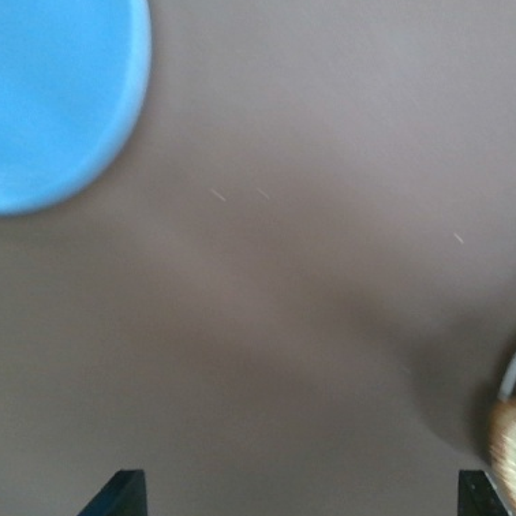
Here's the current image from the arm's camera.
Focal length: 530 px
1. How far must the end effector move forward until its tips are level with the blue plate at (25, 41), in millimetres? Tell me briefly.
Something like 135 millimetres.
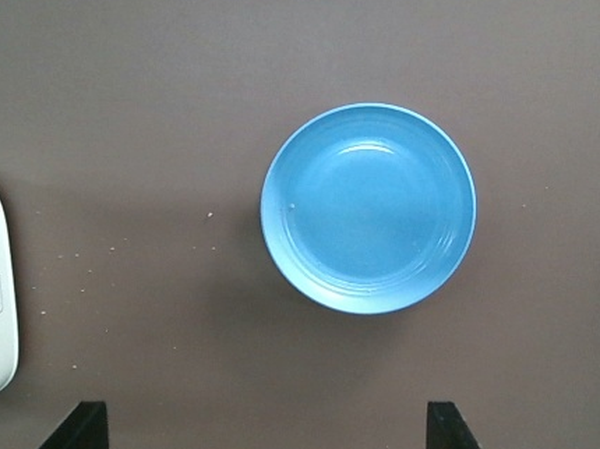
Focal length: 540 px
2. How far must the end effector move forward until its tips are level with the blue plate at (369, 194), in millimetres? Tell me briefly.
Something like 355 millimetres.
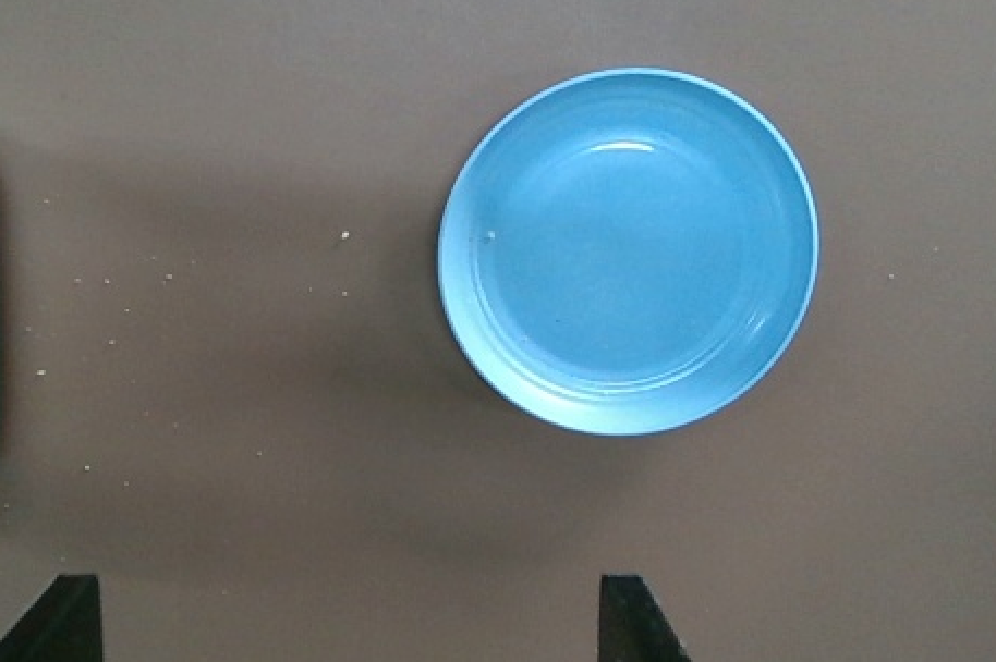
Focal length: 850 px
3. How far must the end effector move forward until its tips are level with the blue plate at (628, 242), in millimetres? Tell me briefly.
Something like 302 millimetres.
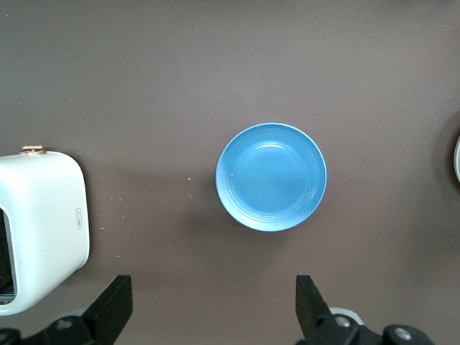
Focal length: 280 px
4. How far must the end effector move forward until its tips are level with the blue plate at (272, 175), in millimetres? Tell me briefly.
Something like 356 millimetres.
